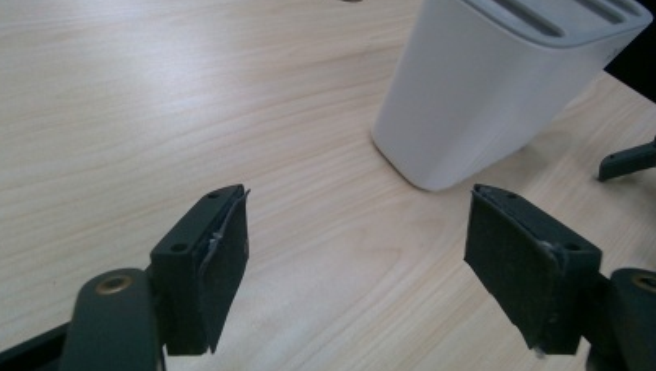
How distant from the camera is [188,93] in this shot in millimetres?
237

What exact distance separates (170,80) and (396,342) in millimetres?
217

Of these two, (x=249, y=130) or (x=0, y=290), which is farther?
(x=249, y=130)

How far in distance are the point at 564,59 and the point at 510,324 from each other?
5.39 inches

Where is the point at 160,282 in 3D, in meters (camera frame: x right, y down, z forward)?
(-0.032, 0.018, 0.066)

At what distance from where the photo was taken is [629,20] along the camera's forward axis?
7.94 inches

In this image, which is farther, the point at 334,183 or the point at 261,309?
the point at 334,183

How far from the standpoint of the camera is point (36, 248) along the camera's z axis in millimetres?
153

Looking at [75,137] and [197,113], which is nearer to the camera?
[75,137]

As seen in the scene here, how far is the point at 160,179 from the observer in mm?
191

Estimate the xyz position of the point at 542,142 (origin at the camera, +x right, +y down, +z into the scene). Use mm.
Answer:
(191, -38, 314)

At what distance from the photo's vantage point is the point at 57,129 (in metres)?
0.19

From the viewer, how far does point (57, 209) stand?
0.545 ft

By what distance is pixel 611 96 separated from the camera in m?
0.41

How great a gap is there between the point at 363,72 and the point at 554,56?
0.574ft

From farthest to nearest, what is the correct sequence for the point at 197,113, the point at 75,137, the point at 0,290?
the point at 197,113 > the point at 75,137 > the point at 0,290

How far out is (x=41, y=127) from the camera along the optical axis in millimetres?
191

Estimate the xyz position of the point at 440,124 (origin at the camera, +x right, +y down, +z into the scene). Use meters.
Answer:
(0.063, -0.034, 0.198)

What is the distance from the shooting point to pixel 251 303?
0.536 ft

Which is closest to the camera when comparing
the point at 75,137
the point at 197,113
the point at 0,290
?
the point at 0,290

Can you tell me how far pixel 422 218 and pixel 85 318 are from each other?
0.633 ft

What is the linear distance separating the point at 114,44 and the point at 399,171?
221 millimetres

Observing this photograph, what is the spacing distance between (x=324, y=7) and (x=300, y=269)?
0.972 ft
